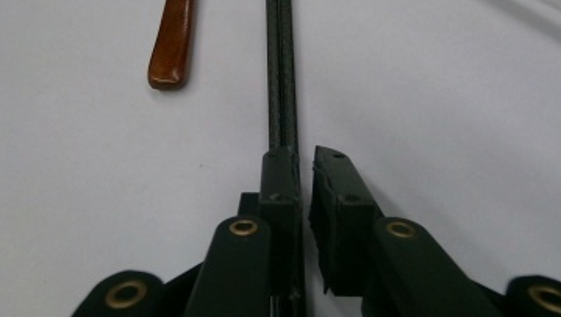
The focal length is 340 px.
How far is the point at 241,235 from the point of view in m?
0.066

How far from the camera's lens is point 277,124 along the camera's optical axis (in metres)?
0.120

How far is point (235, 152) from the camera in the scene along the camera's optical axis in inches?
4.93

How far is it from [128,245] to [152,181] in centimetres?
2.3

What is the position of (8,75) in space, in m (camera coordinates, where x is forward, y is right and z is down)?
(0.149, -0.125, -0.038)

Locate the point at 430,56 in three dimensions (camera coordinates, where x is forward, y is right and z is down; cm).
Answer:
(13.6, 6.0, -4.1)

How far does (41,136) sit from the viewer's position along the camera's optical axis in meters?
0.135

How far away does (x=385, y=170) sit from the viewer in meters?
0.118

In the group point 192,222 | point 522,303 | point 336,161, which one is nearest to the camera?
point 522,303

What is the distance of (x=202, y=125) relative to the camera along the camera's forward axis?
0.131 metres

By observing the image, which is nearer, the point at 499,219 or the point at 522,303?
the point at 522,303

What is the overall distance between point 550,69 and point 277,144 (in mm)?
108

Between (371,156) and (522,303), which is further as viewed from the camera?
(371,156)

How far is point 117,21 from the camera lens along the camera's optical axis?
0.518ft

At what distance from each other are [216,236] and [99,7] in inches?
6.09

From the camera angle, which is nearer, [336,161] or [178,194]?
[336,161]

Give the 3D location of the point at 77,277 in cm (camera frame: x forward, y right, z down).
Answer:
(11.1, -6.8, 3.9)

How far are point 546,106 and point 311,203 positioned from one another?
9.7 cm

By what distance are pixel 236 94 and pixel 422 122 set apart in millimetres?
71

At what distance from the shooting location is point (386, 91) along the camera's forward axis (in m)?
0.131

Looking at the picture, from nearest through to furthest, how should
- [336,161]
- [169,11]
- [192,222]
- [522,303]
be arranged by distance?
1. [522,303]
2. [336,161]
3. [192,222]
4. [169,11]

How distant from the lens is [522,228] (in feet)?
0.352
